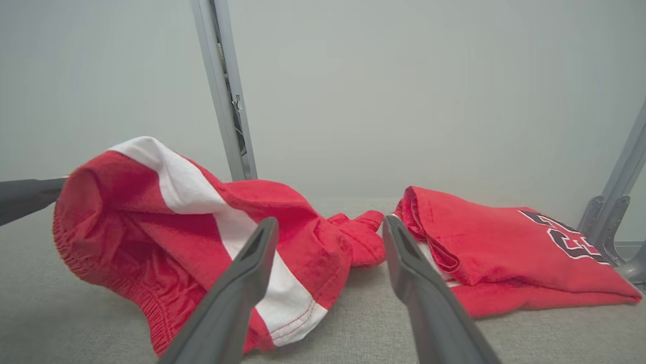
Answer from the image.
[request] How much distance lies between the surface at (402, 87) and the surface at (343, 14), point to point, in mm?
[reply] approx 204 mm
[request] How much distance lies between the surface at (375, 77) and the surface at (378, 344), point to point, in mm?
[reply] approx 582 mm
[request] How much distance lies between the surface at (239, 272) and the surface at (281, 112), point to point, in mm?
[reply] approx 651 mm
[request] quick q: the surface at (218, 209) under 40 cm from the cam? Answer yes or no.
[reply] Yes
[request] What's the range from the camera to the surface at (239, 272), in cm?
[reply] 7.7 cm.
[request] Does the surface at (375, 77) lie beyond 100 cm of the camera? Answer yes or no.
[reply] No
